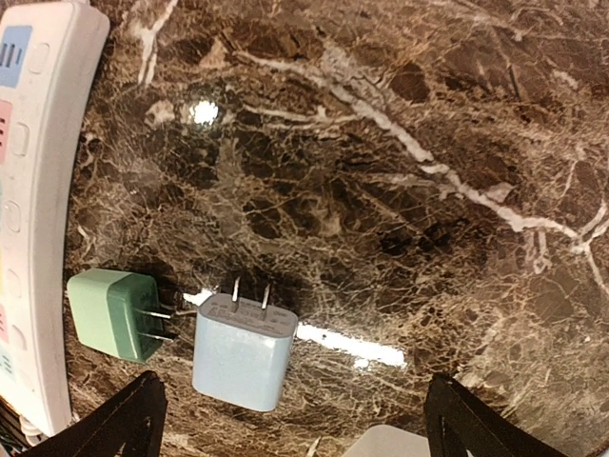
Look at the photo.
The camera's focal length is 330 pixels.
The real-world width of the blue plug at (243, 352) is close to 40 millimetres.
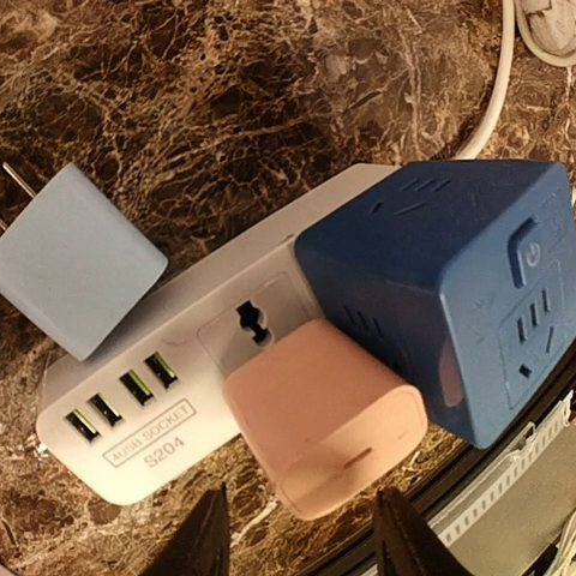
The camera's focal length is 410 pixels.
The real-world width of the pink plug at (327, 414) is close to 39 millimetres.
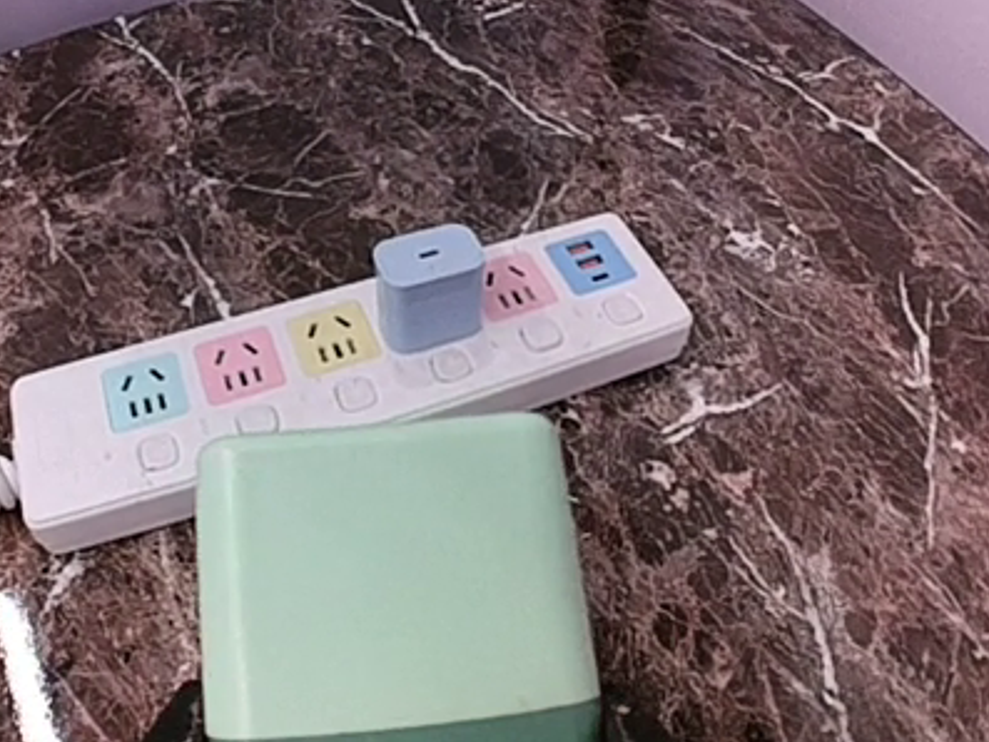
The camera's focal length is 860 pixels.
The real-world width of the light-blue plug is close to 43 millimetres.
